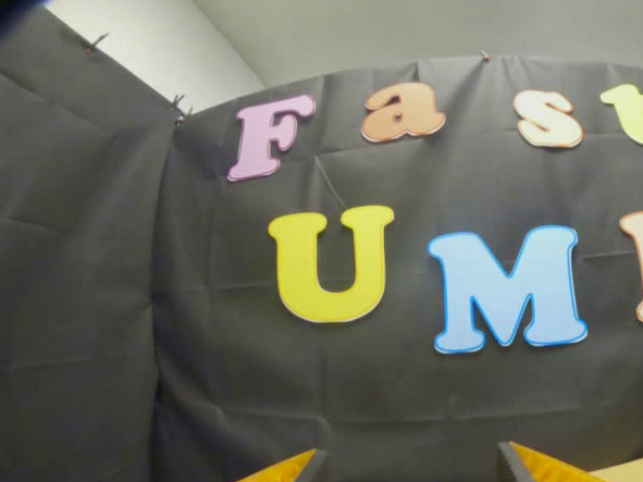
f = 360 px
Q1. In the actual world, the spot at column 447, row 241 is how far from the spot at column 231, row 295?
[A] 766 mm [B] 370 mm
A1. [A]

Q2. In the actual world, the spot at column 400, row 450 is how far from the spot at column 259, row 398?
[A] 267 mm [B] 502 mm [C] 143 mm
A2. [B]

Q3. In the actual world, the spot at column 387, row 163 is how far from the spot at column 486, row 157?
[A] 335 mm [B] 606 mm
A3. [A]

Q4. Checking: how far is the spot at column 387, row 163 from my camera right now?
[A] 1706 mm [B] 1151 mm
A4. [B]

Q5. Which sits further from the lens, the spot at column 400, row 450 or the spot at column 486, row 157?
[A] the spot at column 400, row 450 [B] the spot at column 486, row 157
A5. [B]

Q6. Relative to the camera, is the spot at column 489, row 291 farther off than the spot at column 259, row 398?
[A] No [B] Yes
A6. [A]

